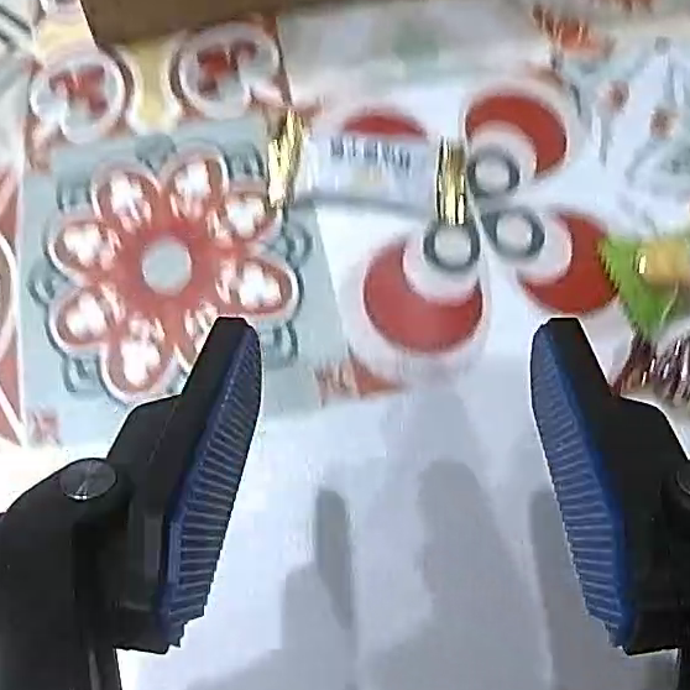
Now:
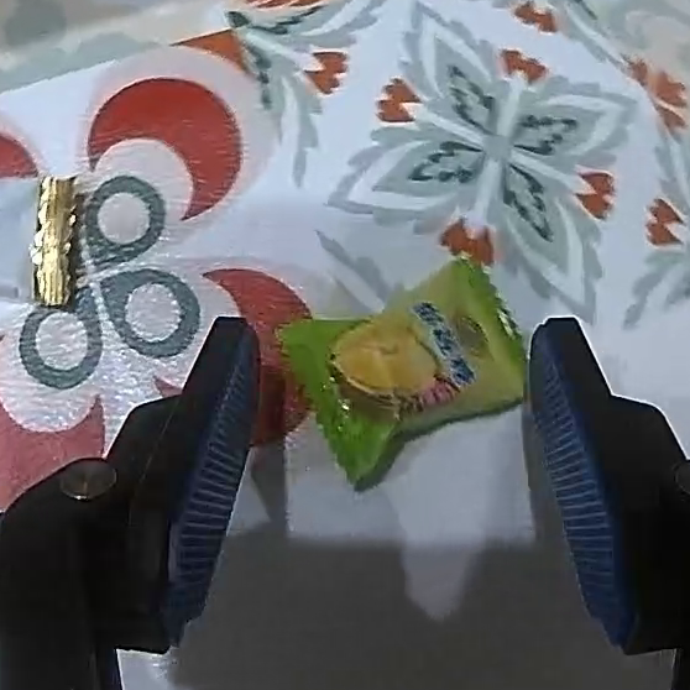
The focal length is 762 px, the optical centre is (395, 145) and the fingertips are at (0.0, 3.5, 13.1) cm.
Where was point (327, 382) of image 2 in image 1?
[631, 274]
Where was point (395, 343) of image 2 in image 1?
[674, 253]
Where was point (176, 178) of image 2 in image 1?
[525, 153]
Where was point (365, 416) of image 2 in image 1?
[653, 297]
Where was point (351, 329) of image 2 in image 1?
[647, 244]
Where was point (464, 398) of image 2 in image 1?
out of view
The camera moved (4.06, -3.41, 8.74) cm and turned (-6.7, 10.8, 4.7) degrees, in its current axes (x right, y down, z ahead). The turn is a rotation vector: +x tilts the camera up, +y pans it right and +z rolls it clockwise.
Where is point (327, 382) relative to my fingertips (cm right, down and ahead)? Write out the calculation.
Same point in image 1: (631, 274)
Lens distortion: small
Without the rotation = (631, 274) rotated by (6.7, -10.8, -4.7) degrees = (484, 167)
Parallax in y = 167 - 382 = -215 px
Pixels from centre = 167 - 145 = 22 px
Depth = (focal length * move down - pixels from centre * move ahead) / parallax = (762 * (-3.41) - 22 * 8.74) / (-215) = (-2598.42 - 192.28) / (-215) = -2790.7 / (-215) = 13.0 cm
Right of the camera: about -1.2 cm
Down from the camera: about 4.2 cm
From the fingertips = (right, down, depth) - fingertips = (-1.2, 4.2, 13.0) - (0.0, 3.5, 13.1) = (-1.2, 0.7, -0.1) cm
Would closing now pinch that exact spot? yes
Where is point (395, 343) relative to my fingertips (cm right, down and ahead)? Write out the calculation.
Same point in image 1: (674, 253)
Lens distortion: significant, but it mostly cancels in the depth
Without the rotation = (674, 253) rotated by (6.7, -10.8, -4.7) degrees = (522, 144)
Parallax in y = 144 - 343 = -199 px
Pixels from centre = 144 - 145 = -1 px
Depth = (focal length * move down - pixels from centre * move ahead) / parallax = (762 * (-3.41) - (-1) * 8.74) / (-199) = (-2598.42 - (-8.74)) / (-199) = -2589.68 / (-199) = 13.0 cm
Right of the camera = (x - centre x) * depth / focal length = (395 - 395) * 13.0 / 762 = 0.0 cm
Down from the camera = (y - centre y) * depth / focal length = (343 - 145) * 13.0 / 762 = 3.4 cm
From the fingertips = (right, down, depth) - fingertips = (0.0, 3.4, 13.0) - (0.0, 3.5, 13.1) = (0.0, -0.1, -0.1) cm
Would closing now pinch that exact spot? yes
